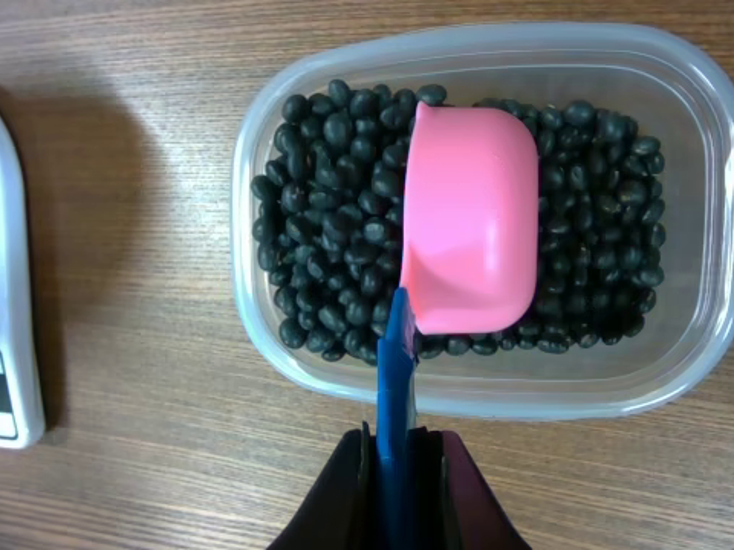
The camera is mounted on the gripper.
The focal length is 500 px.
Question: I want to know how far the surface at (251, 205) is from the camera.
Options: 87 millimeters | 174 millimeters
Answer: 174 millimeters

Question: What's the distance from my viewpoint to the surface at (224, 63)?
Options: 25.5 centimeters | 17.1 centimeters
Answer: 25.5 centimeters

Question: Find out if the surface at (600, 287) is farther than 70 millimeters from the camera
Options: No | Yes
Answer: Yes

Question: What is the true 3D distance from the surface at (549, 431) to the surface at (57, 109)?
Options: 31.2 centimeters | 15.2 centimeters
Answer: 31.2 centimeters

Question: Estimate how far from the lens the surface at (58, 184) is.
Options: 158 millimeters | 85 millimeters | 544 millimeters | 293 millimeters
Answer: 293 millimeters

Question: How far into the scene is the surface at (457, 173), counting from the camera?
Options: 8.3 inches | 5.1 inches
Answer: 5.1 inches

